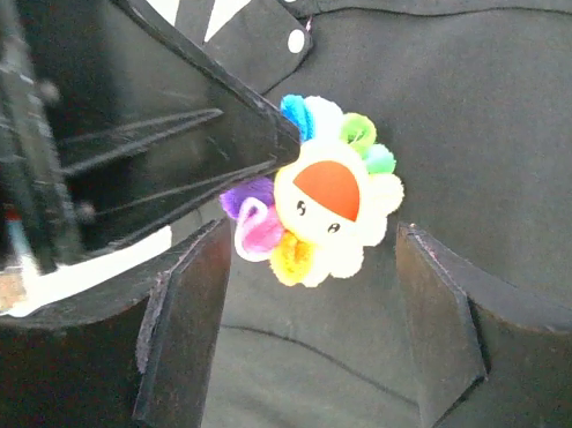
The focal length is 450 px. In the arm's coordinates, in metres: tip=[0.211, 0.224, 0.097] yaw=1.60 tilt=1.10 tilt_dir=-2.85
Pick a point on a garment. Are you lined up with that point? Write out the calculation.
Garment: at (506, 39)
Spot straight below the gripper: (333, 237)
Gap right in the image ≈ 0.060 m
Gap up in the image ≈ 0.088 m
Image right, in the arm's axes = (cos(yaw), sin(yaw)) = (cos(1.60), sin(1.60)) = (-0.029, 1.000)
Image up, in the arm's axes = (-sin(yaw), cos(yaw)) = (-1.000, -0.029)
Move = gap right × image right + gap up × image up = 0.060 × (-0.029, 1.000) + 0.088 × (-1.000, -0.029) = (-0.090, 0.057) m
Target = tip + move = (0.211, 0.224) + (-0.090, 0.057) = (0.121, 0.281) m
Length of the move = √((-0.090)² + 0.057²) = 0.107 m
Lined up (within 0.02 m)? 0.107 ≥ 0.02, so no
